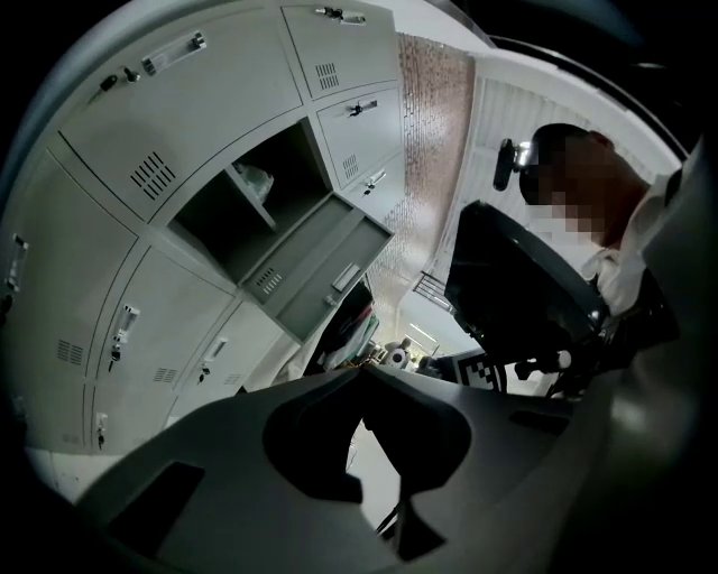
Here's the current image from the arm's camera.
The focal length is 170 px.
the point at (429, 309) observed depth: 4.6 meters
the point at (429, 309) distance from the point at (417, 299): 0.4 meters
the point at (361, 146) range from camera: 0.5 meters
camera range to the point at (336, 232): 0.5 meters
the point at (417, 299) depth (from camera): 4.8 meters
